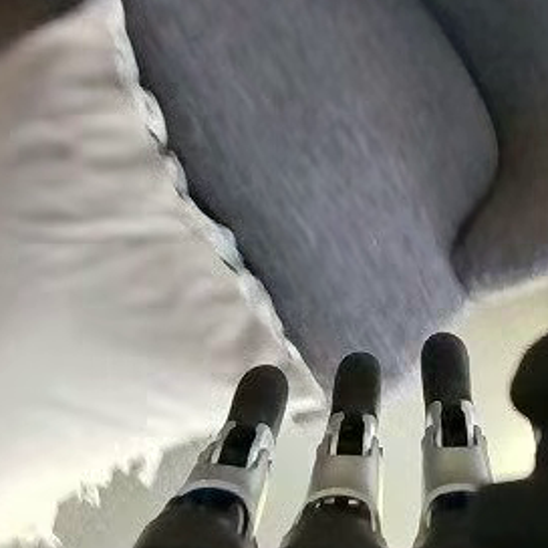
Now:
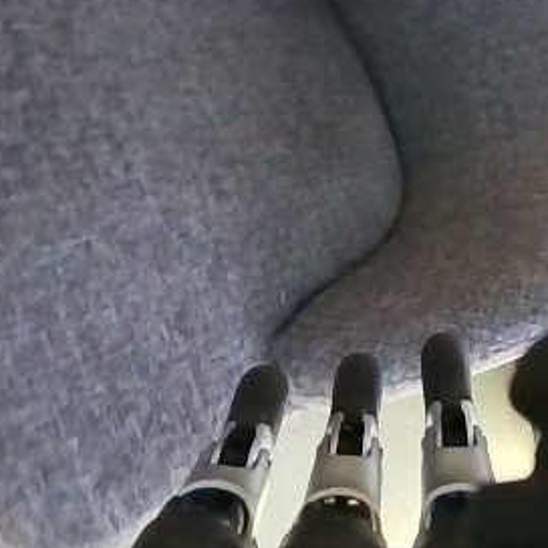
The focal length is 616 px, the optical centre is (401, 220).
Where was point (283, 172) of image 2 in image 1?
[430, 136]
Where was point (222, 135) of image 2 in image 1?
[393, 115]
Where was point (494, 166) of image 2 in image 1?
out of view
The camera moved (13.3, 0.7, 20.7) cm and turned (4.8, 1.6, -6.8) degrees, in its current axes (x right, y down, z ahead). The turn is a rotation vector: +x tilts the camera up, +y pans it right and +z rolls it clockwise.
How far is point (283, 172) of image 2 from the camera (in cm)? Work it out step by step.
Match in image 1: (430, 136)
Lens distortion: small
Corrected for the turn = (430, 136) rotated by (-4.8, -1.6, 6.8) degrees = (419, 191)
Parallax in x = 419 - 283 = 136 px
Pixels from centre = 419 - 401 = 18 px
Depth = (focal length * move right - pixels from centre * move ahead) / parallax = (616 * 13.3 - 18 * 20.7) / 136 = (8192.8 - 372.6) / 136 = 7820.2 / 136 = 57.5 cm
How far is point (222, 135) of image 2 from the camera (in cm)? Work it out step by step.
Match in image 1: (393, 115)
Lens distortion: small
Corrected for the turn = (393, 115) rotated by (-4.8, -1.6, 6.8) degrees = (385, 166)
Parallax in x = 385 - 222 = 163 px
Pixels from centre = 385 - 401 = -16 px
Depth = (focal length * move right - pixels from centre * move ahead) / parallax = (616 * 13.3 - (-16) * 20.7) / 163 = (8192.8 - (-331.2)) / 163 = 8524 / 163 = 52.3 cm
